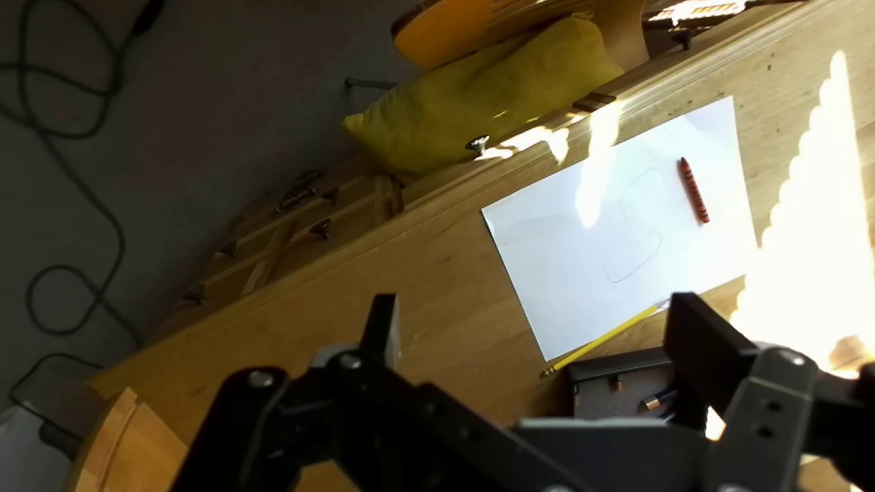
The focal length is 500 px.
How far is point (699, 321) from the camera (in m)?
0.141
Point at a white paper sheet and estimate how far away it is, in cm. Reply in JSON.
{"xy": [606, 244], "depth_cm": 56.3}
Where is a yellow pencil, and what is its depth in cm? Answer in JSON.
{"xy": [648, 311], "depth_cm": 60.3}
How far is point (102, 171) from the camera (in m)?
1.197
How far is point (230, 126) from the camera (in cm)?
119.6
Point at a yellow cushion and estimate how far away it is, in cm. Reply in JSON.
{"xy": [527, 76], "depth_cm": 72.0}
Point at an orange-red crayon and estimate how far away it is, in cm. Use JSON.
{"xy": [685, 165], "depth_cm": 53.8}
